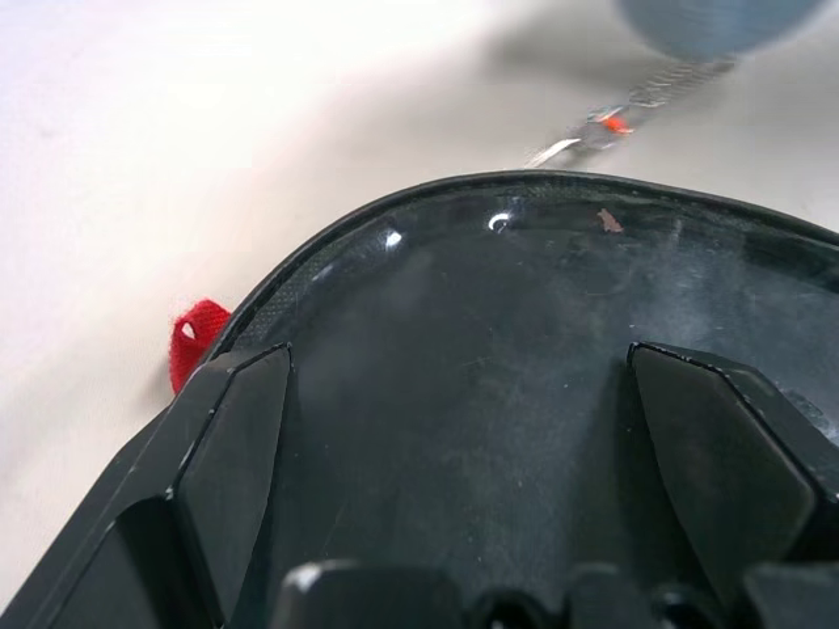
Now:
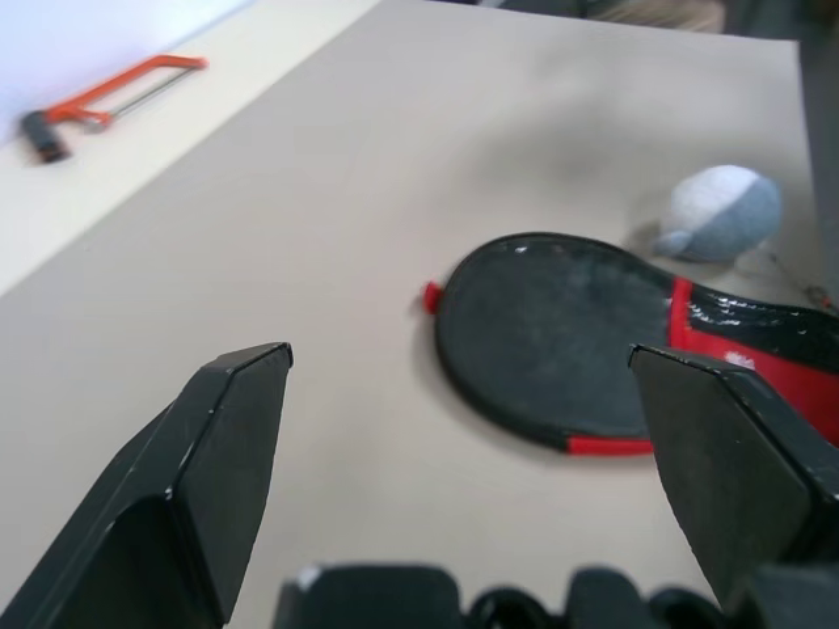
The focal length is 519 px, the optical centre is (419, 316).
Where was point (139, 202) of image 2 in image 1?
out of view
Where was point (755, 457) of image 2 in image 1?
on the gripper
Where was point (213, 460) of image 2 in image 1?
on the gripper
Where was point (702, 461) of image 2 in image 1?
on the gripper
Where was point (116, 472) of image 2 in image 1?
on the gripper
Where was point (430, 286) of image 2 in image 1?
[184, 325]
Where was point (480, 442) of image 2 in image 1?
out of view
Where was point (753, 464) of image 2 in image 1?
on the gripper
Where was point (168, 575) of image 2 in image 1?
on the gripper
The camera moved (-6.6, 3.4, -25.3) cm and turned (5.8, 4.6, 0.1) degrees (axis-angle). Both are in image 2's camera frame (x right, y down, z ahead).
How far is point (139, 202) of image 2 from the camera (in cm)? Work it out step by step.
Match in image 1: out of view, so can't triangulate
Estimated depth ~ 45.1 cm
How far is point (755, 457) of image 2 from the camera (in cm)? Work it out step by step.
Match in image 1: it moves with the camera, so can't triangulate
Estimated depth ~ 6.7 cm
